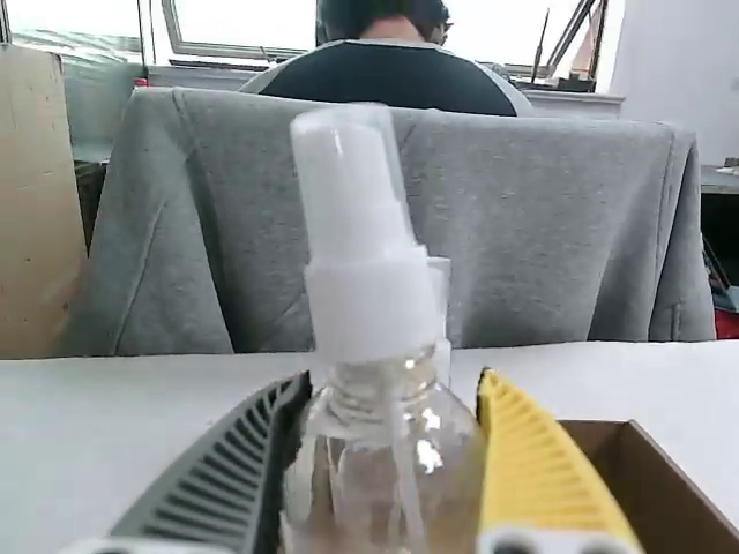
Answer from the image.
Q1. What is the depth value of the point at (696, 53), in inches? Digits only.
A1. 85.9

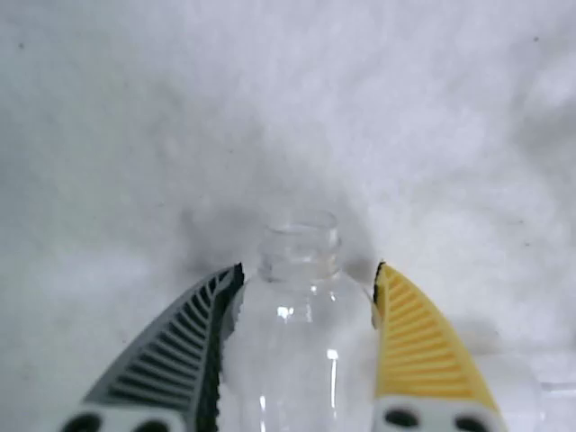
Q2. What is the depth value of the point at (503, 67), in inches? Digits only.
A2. 4.5

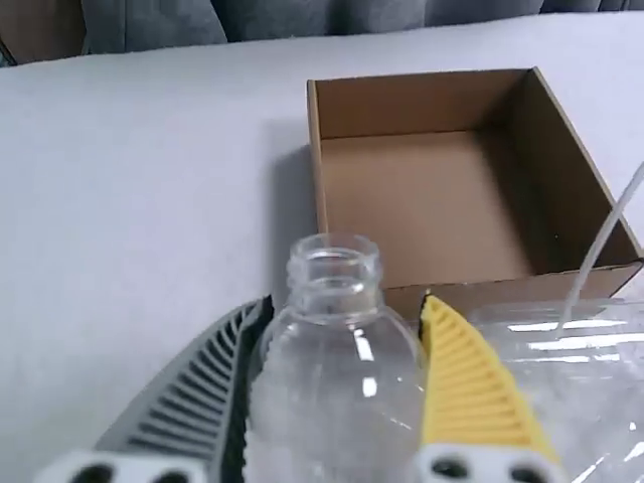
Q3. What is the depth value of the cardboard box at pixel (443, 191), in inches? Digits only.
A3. 12.6

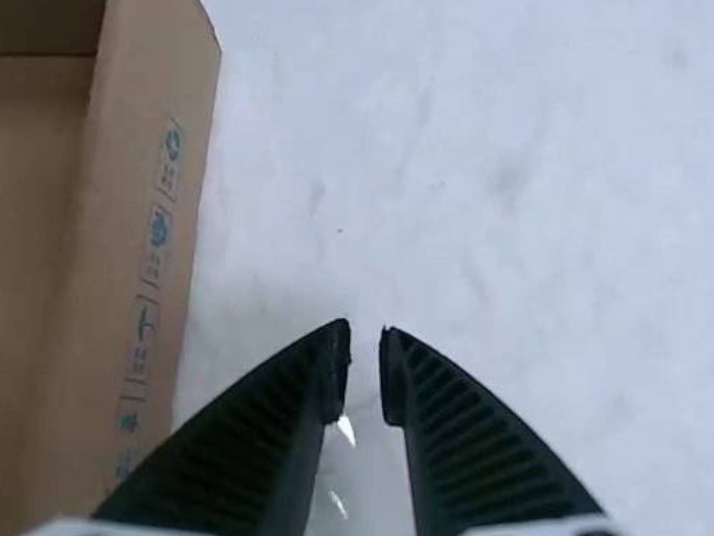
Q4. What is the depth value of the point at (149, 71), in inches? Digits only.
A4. 6.3

